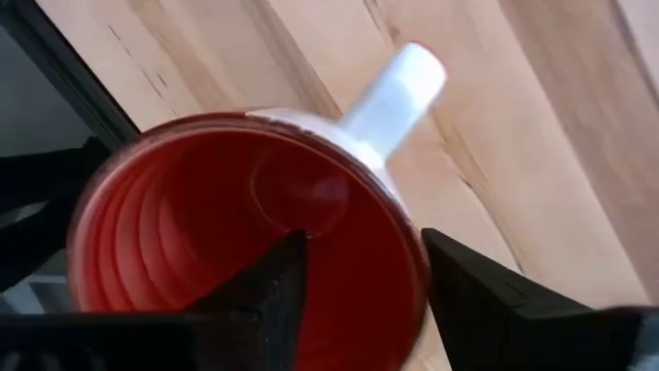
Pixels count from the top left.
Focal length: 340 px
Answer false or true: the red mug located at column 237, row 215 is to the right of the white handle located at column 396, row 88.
false
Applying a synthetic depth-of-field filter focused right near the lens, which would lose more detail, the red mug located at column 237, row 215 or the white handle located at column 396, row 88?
the red mug
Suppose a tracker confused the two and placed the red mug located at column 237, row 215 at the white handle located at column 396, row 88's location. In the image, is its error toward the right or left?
right
